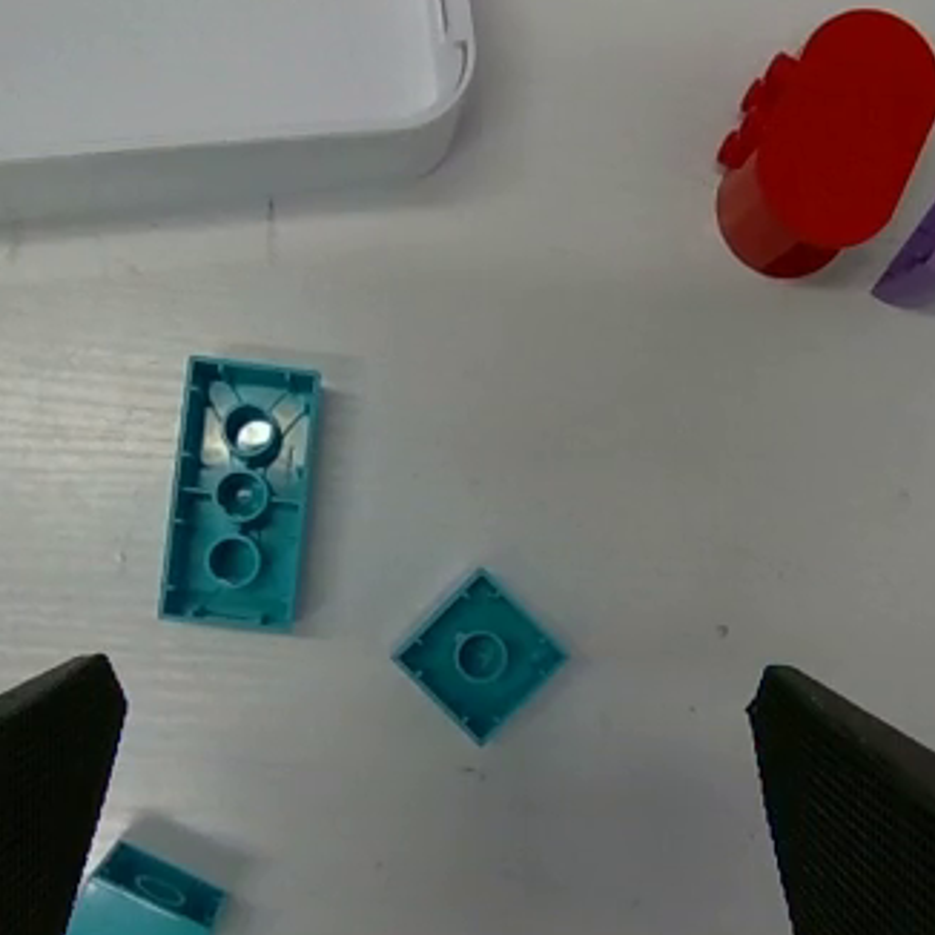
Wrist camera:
**I'm curious, is the red rounded brick at column 833, row 136 narrower than 7.9 cm? Return a boolean.**
True

**Should the red rounded brick at column 833, row 136 be slid right or left to be centred horizontally, assuming the camera doesn't move?**
Left.

